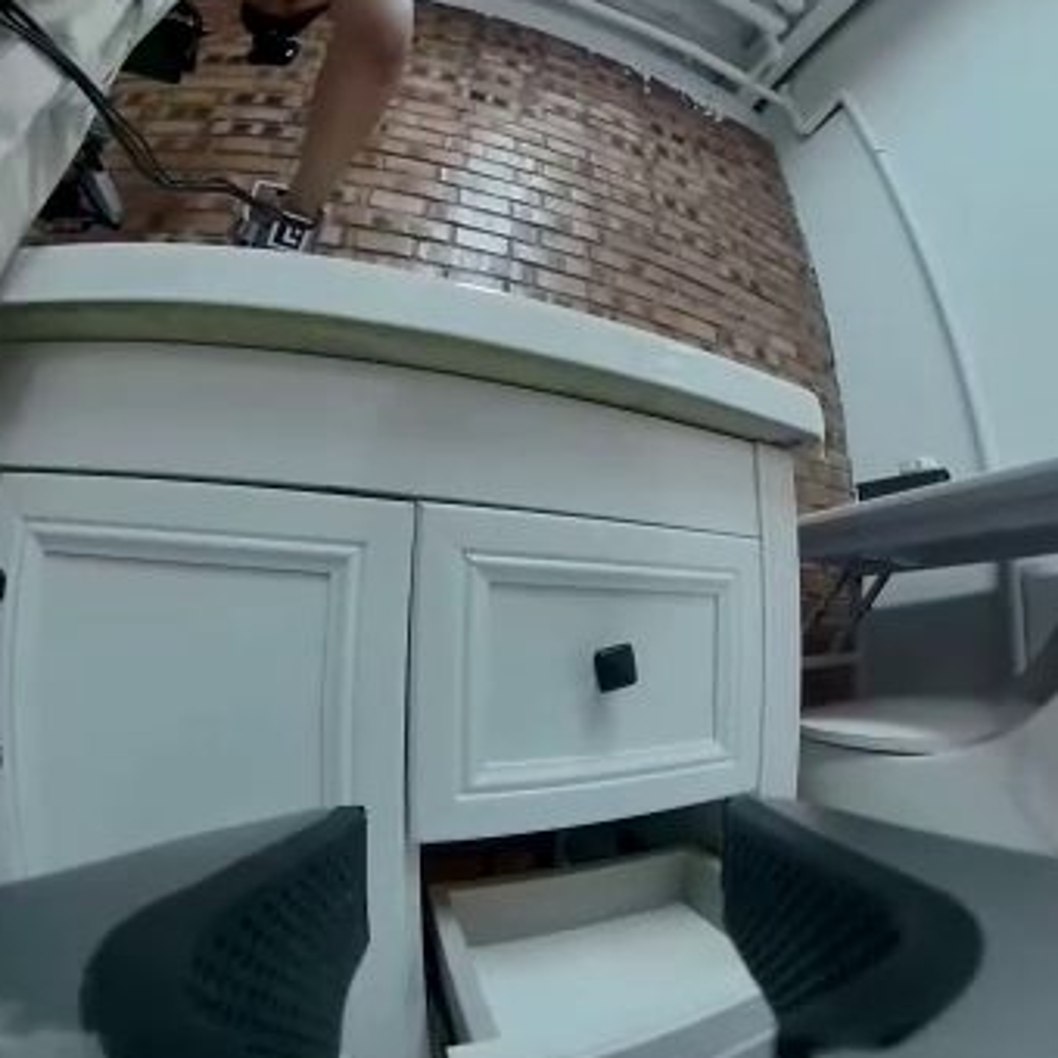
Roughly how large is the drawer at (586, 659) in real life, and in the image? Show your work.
Actual span ≈ 21.3 cm
Endpoints: (586, 521), (586, 823)
Apparent span = 823 − 521 = 302 px
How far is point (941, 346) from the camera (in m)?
0.831
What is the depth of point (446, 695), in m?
0.286
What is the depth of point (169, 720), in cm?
23.0
